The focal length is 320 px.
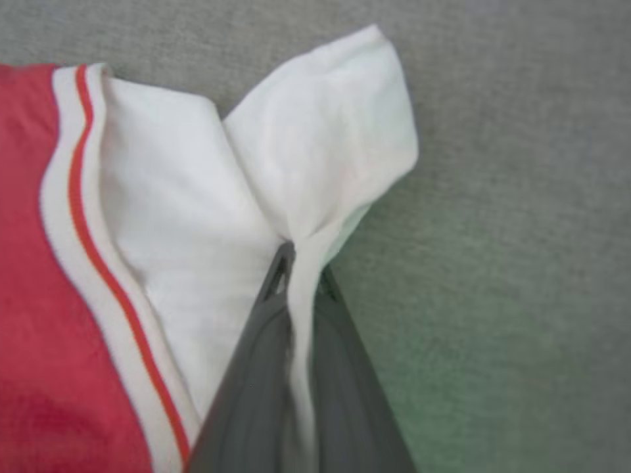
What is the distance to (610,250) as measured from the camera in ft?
0.292

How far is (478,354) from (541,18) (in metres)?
0.093

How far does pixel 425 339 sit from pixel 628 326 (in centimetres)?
5.9

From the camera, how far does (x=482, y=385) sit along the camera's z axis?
0.092 m

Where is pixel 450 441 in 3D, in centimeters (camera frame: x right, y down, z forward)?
(3.9, 5.9, 9.3)

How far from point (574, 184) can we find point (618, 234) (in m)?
0.019

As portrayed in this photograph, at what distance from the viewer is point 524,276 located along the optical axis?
0.088 metres

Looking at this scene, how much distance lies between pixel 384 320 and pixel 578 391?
0.061 m

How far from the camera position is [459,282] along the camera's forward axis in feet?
0.288

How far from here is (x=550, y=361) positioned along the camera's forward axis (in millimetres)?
91

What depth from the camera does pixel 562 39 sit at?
3.36 inches

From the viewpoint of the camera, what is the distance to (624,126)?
0.087 metres

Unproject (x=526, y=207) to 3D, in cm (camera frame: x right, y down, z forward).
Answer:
(5.6, -0.8, 8.7)

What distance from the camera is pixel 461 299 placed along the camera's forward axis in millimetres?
88

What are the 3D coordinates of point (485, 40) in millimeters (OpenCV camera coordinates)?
(46, -53, 86)

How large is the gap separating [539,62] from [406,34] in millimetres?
36

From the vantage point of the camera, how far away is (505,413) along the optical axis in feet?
0.305

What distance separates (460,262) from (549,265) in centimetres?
2.4
